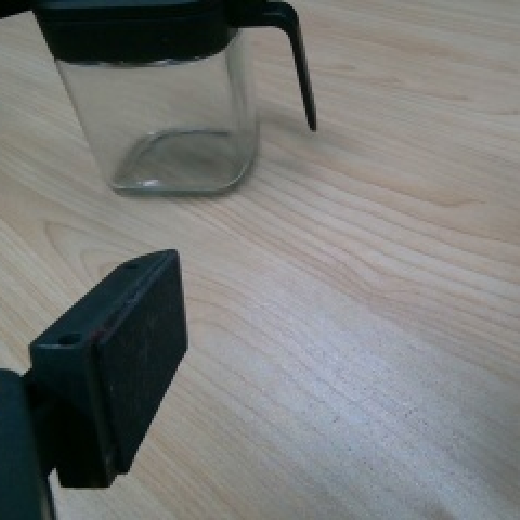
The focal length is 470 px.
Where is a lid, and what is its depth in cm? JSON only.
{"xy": [133, 31], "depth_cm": 17.0}
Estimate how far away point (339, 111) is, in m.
0.28
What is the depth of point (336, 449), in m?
0.14
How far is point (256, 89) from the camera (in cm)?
30.9
